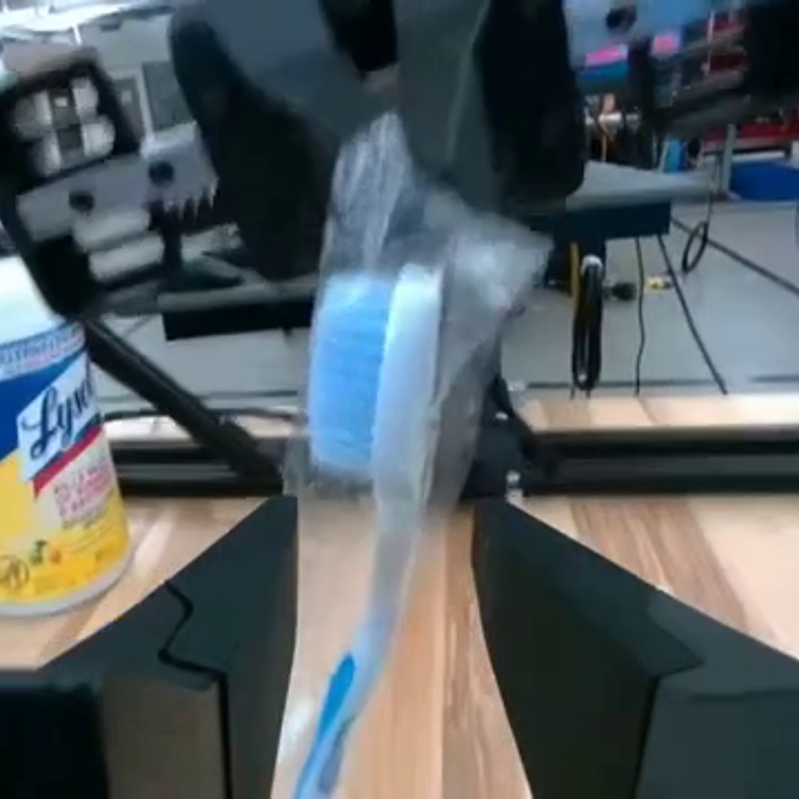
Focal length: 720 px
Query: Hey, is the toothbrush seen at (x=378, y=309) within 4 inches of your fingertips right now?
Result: yep
